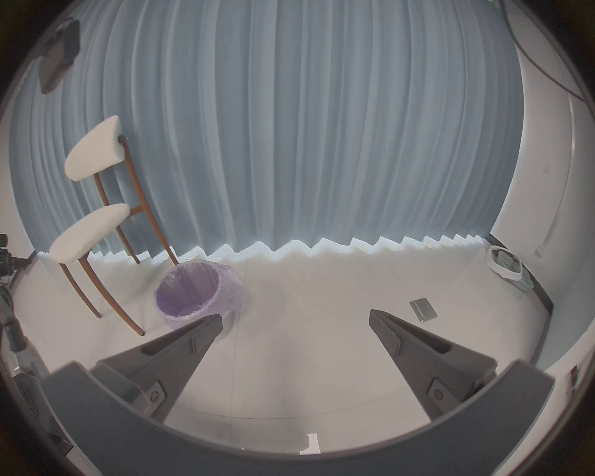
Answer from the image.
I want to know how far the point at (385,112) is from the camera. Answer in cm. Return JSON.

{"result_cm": 51.5}

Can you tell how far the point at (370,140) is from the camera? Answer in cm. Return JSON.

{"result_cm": 57.1}

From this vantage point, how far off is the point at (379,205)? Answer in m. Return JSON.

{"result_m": 0.803}

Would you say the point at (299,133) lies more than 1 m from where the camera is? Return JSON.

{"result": false}

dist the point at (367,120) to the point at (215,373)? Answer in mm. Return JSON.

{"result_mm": 1082}

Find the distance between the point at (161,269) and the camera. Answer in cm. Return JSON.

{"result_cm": 74.6}

